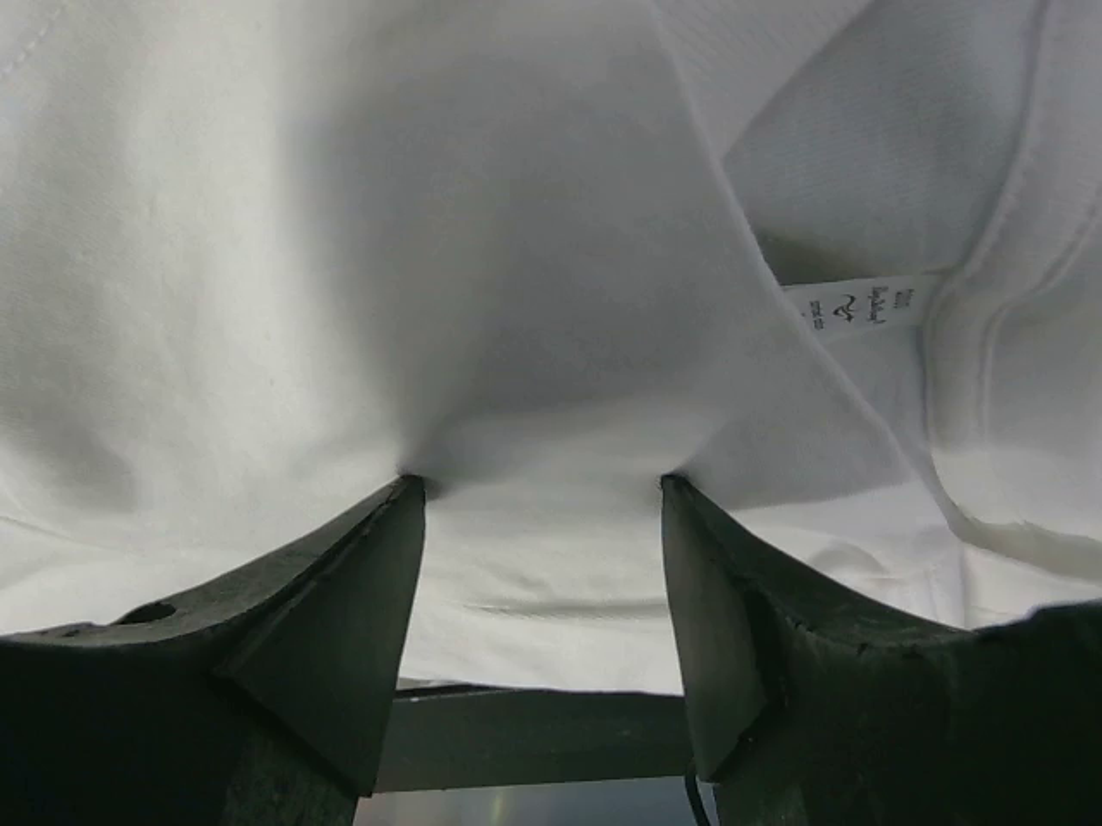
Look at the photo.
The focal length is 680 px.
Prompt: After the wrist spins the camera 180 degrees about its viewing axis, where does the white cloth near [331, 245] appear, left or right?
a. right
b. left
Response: a. right

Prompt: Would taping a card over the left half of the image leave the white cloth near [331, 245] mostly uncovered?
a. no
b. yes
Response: a. no

